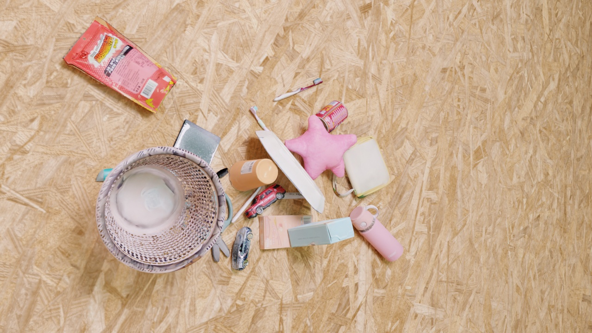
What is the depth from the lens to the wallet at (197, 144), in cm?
99.3
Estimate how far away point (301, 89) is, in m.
1.181
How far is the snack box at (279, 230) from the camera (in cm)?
111.0
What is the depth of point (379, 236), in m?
1.227
